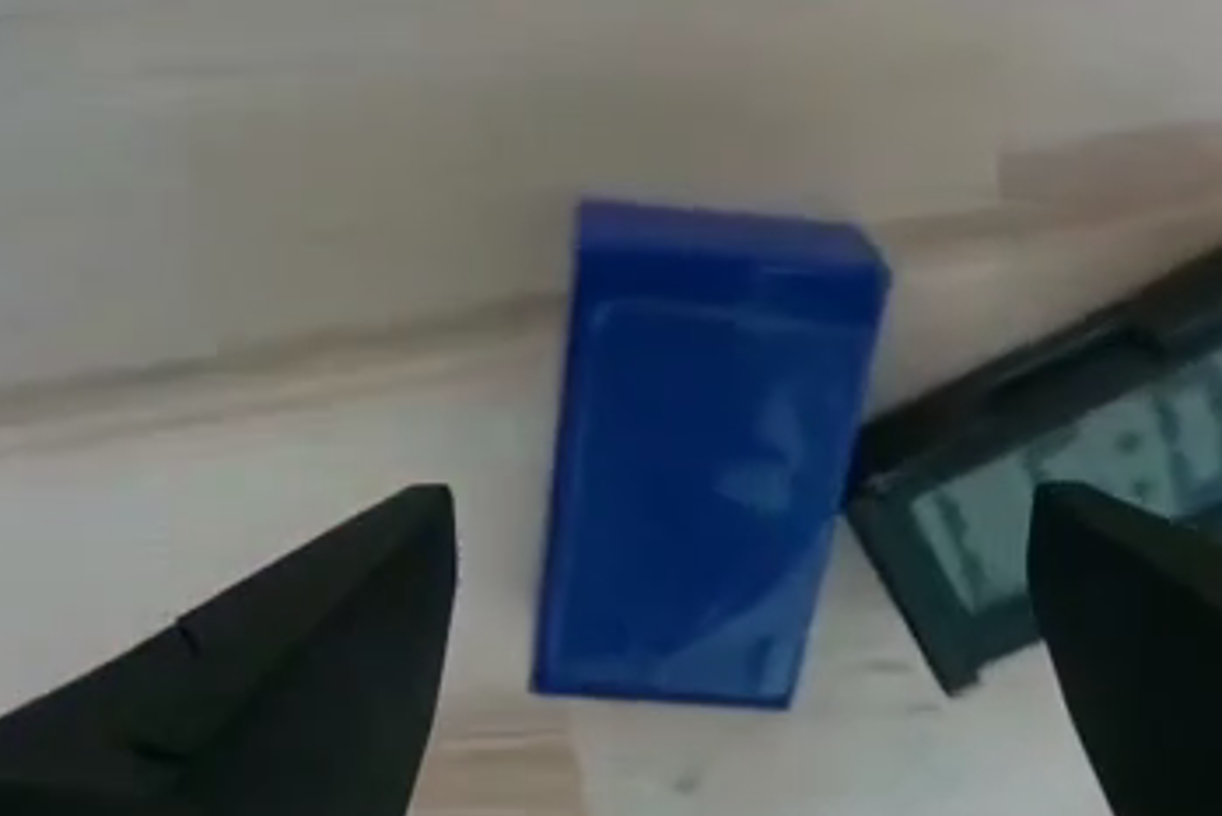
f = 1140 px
Q1. To get to the small display near (1192, 439), what vertical direction in the photo does the blue block near (726, 309) need to move in? Format: JSON
A1. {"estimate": "down"}

Q2. For the small display near (1192, 439), the stationary target, which direction must the blue block near (726, 309) be moved horizontally in the image? Format: JSON
A2. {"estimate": "right"}

Q3. Estimate the width of the blue block near (726, 309): is it below 4.6 centimeters? Format: JSON
A3. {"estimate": true}

